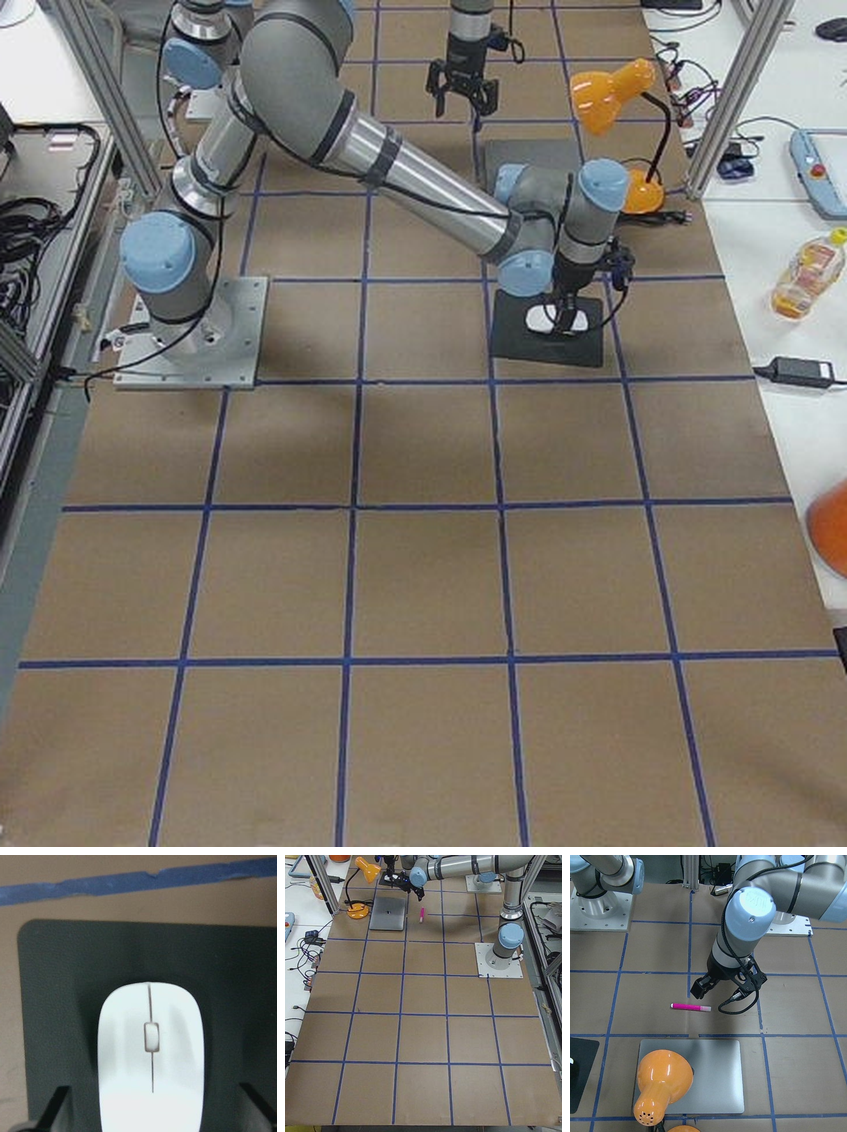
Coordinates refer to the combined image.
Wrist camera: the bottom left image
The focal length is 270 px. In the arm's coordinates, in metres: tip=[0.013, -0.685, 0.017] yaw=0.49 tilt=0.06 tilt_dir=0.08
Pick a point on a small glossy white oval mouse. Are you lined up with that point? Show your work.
Small glossy white oval mouse: pixel (150, 1050)
Spot straight below the gripper: (152, 1090)
Gap right in the image ≈ -0.001 m
Gap up in the image ≈ 0.028 m
Image right, in the arm's axes = (cos(yaw), sin(yaw)) = (cos(0.49), sin(0.49)) = (0.882, 0.471)
Image up, in the arm's axes = (-sin(yaw), cos(yaw)) = (-0.471, 0.882)
Move = gap right × image right + gap up × image up = -0.001 × (0.882, 0.471) + 0.028 × (-0.471, 0.882) = (-0.014, 0.024) m
Target = tip + move = (0.013, -0.685) + (-0.014, 0.024) = (-0.001, -0.661) m
Length of the move = √((-0.014)² + 0.024²) = 0.028 m
Lined up (within 0.02 m)? 0.028 ≥ 0.02, so no
